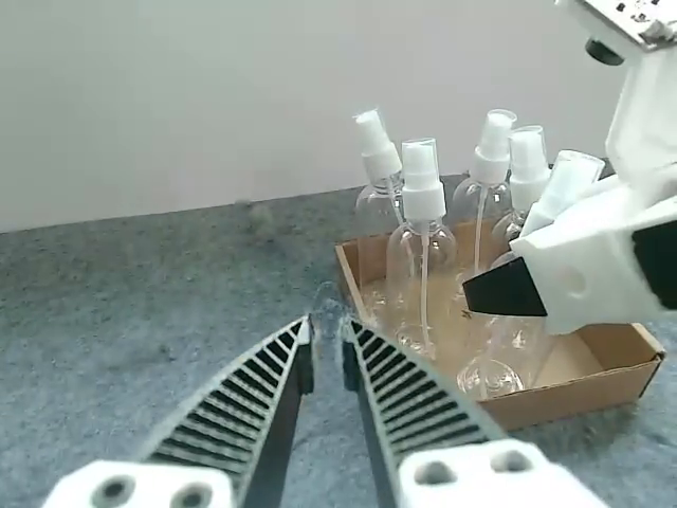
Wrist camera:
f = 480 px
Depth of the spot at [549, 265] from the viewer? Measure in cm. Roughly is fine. 17 centimeters.
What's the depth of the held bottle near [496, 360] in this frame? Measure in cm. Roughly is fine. 29 centimeters.
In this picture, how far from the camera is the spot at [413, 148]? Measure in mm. 250 millimeters.
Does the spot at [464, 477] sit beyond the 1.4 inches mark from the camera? Yes.
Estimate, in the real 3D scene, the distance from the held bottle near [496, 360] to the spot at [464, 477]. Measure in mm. 236 millimeters.
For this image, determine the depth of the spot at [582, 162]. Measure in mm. 185 millimeters.
